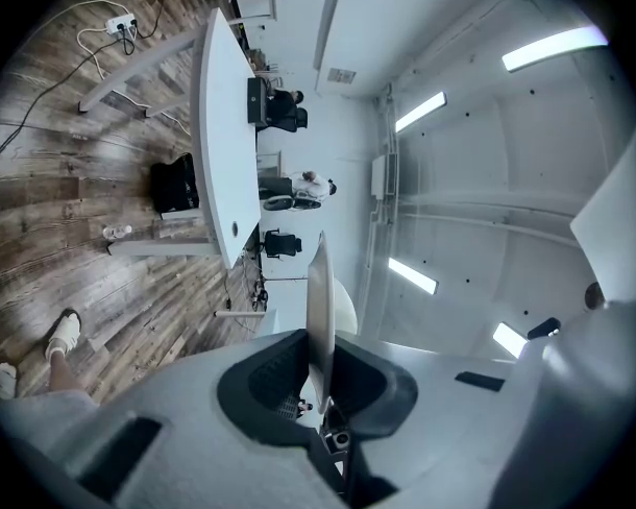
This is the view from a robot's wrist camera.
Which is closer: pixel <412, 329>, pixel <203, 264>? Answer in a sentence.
Between pixel <412, 329> and pixel <203, 264>, the lens is nearest to pixel <203, 264>.
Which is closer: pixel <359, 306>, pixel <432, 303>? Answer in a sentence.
Between pixel <359, 306> and pixel <432, 303>, the lens is nearest to pixel <432, 303>.
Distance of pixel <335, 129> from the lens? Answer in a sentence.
The z-distance from the camera to pixel <335, 129> is 3.13 m.
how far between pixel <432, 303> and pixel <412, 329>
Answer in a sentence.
Pixel <432, 303> and pixel <412, 329> are 0.97 m apart.
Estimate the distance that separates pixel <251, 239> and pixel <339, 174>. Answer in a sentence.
The distance separating pixel <251, 239> and pixel <339, 174> is roughly 2.48 m.
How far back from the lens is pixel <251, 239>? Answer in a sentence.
The estimated depth of pixel <251, 239> from the camera is 3.18 m.
